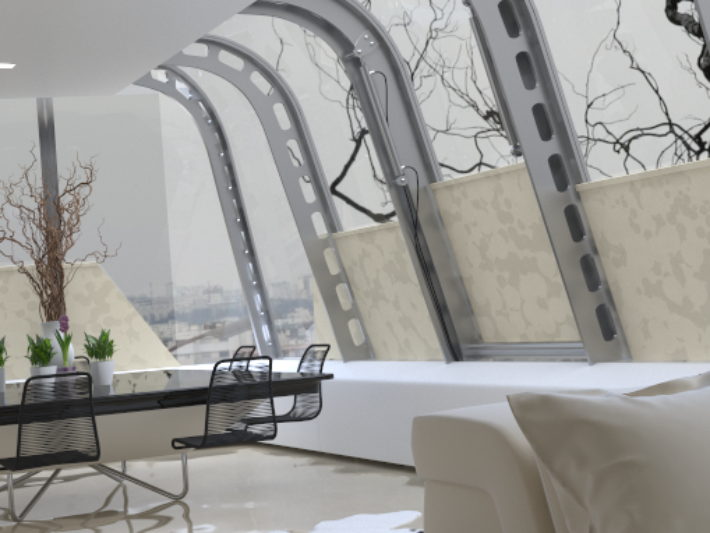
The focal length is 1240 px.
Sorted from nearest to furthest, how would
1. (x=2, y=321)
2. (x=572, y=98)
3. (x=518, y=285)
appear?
(x=572, y=98) → (x=518, y=285) → (x=2, y=321)

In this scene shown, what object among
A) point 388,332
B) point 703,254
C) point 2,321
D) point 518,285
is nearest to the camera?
point 703,254

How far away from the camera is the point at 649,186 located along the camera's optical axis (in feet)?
21.1

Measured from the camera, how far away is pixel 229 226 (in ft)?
35.9

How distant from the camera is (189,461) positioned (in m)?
10.0

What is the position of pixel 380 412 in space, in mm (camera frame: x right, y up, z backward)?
(175, -1022, -8641)

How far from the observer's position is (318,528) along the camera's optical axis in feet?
21.0

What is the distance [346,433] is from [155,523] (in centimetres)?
242

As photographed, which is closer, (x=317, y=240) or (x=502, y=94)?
(x=502, y=94)

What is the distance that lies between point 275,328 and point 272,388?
4.25 m

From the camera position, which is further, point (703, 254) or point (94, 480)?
point (94, 480)

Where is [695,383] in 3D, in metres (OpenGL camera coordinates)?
(0.75, -0.26, -2.73)

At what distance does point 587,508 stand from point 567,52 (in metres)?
4.53

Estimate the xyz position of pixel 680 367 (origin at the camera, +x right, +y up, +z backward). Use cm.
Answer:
(165, -52, -629)

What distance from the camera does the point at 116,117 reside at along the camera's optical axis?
1067cm

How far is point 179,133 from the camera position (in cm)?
1088

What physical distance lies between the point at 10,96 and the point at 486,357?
4068mm

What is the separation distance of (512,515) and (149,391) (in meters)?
4.27

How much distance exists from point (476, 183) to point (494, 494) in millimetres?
5006

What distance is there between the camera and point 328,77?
897 cm

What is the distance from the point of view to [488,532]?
115 inches

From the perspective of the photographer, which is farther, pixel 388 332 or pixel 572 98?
pixel 388 332

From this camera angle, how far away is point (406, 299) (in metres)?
9.00
